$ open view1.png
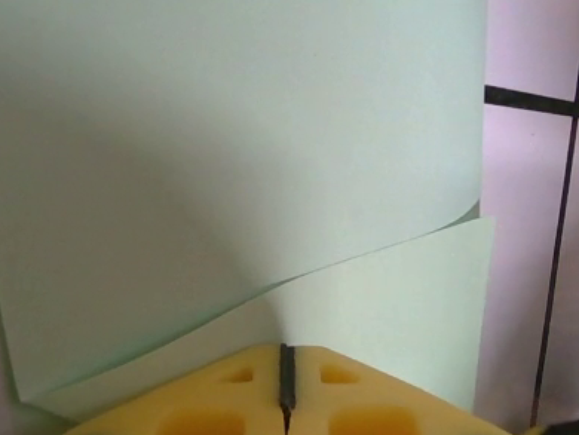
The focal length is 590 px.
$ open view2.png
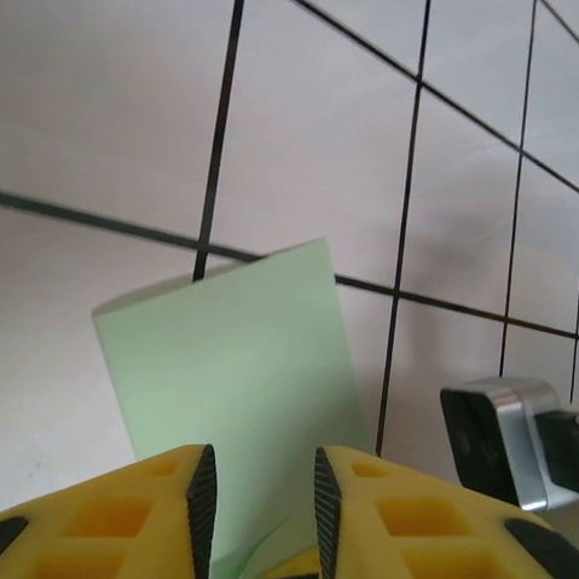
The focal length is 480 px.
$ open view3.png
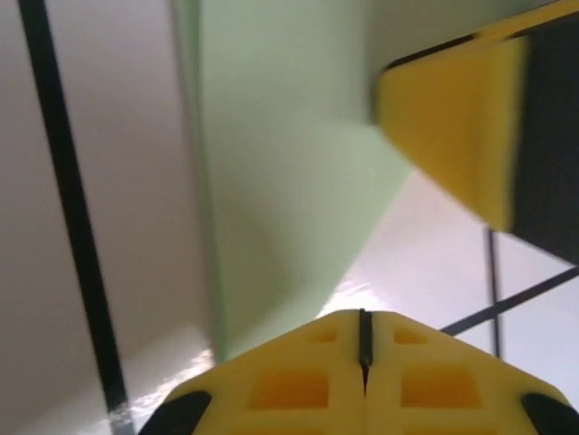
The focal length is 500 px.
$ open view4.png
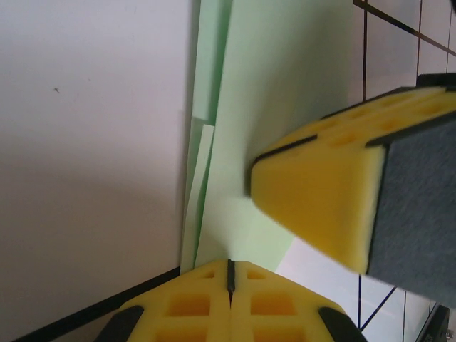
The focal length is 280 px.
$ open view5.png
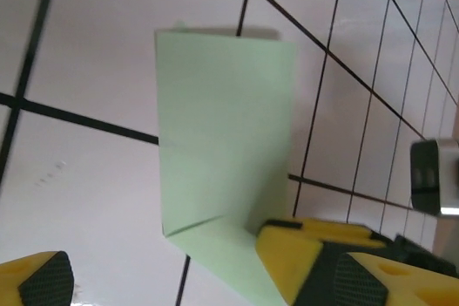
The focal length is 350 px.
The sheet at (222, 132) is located 10.5 cm from the end effector's fingertips.
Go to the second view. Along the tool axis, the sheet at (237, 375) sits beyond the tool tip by 6.6 cm.
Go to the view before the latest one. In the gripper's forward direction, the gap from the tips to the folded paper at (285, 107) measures 4.2 cm.
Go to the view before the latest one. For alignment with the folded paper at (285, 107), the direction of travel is right.
